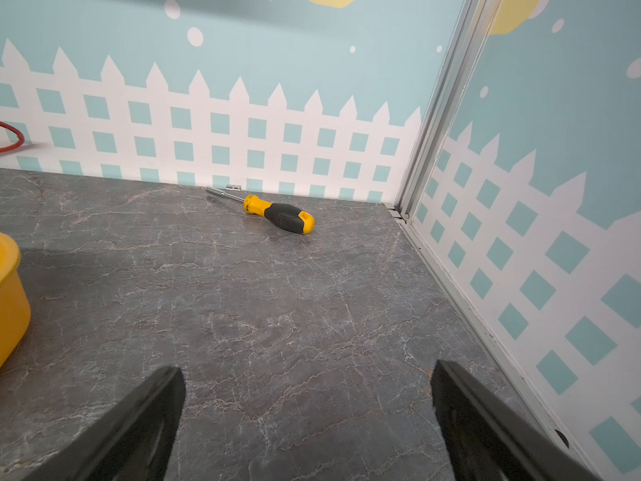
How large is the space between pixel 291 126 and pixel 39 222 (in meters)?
0.37

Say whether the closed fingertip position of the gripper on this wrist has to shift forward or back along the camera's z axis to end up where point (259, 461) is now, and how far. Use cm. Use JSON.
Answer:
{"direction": "forward", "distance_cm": 8.0}

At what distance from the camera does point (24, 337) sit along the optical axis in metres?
0.20

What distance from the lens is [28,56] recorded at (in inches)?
13.82

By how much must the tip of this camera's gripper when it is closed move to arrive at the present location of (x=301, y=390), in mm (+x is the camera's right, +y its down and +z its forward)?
(-11, 63, 121)

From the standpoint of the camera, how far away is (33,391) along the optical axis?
0.582 feet

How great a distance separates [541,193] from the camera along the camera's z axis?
0.32 metres

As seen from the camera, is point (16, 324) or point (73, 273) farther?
point (73, 273)

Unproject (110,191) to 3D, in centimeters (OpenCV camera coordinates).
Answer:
(-31.1, -6.8, 38.1)

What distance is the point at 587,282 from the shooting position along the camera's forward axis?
27.5 cm

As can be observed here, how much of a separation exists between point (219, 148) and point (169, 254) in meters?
0.23

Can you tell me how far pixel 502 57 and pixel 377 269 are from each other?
321 millimetres

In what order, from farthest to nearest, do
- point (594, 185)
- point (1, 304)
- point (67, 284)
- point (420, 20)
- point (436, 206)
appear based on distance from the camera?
1. point (436, 206)
2. point (420, 20)
3. point (594, 185)
4. point (67, 284)
5. point (1, 304)

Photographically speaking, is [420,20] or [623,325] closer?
[623,325]

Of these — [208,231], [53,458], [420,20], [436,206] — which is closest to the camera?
[53,458]

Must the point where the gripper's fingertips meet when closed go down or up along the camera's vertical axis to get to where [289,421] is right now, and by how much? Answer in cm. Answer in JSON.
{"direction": "down", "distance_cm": 7.5}

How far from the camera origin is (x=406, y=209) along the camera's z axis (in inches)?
22.31

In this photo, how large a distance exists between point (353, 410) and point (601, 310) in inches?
9.78

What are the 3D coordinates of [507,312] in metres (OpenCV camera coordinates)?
(0.238, 0.086, 0.359)

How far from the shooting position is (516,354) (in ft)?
1.13

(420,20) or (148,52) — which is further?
(420,20)

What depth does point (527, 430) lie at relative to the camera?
0.07 m

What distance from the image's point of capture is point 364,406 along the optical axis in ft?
0.72

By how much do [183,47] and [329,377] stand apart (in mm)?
454

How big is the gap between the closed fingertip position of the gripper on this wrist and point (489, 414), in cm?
5.3

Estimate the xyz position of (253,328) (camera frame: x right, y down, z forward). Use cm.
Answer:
(-6.3, 7.7, 25.2)

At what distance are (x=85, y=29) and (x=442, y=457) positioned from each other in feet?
1.99
